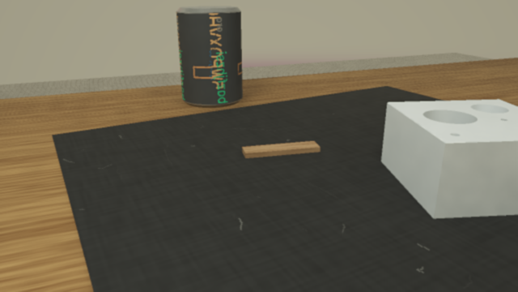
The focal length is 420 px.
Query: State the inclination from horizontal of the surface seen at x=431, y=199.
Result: 90 degrees
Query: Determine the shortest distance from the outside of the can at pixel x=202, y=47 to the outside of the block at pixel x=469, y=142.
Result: 21.6 cm
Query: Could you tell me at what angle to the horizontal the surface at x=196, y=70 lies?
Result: 90 degrees
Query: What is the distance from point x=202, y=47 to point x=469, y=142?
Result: 30.9 cm
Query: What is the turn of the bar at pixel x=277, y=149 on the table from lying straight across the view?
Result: 12 degrees
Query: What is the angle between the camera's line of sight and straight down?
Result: 70 degrees
